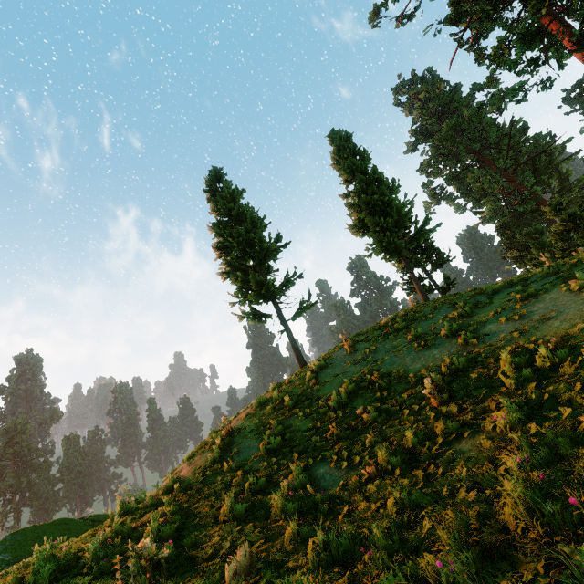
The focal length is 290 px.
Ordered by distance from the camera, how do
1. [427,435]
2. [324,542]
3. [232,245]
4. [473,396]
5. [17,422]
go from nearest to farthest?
[324,542] → [427,435] → [473,396] → [232,245] → [17,422]

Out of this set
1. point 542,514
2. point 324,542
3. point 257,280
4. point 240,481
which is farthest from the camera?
point 257,280

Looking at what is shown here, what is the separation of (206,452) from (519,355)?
34.2 ft

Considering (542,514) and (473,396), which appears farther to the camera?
(473,396)

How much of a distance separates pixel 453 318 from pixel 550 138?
66.7 m

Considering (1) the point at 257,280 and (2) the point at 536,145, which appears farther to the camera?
(2) the point at 536,145

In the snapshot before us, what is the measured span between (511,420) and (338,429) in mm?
4638

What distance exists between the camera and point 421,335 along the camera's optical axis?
1114 cm

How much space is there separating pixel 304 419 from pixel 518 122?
7222cm

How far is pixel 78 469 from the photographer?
7812cm

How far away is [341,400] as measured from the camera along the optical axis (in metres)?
9.46

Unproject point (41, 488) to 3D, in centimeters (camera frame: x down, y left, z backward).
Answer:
(4878, 6214, -7244)

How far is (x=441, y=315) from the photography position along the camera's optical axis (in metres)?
12.2

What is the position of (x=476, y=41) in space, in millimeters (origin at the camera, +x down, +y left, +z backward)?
(-17934, -13230, -20906)

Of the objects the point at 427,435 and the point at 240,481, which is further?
the point at 240,481

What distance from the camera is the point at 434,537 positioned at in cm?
298

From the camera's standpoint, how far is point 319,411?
32.5 ft

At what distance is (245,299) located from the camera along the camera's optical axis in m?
18.7

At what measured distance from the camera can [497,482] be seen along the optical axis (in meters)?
3.59

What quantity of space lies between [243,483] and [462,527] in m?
6.23

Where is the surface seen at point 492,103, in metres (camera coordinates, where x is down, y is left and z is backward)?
(-34.14, -36.29, -52.91)

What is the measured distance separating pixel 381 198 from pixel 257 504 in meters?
18.4

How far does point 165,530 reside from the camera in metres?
5.55
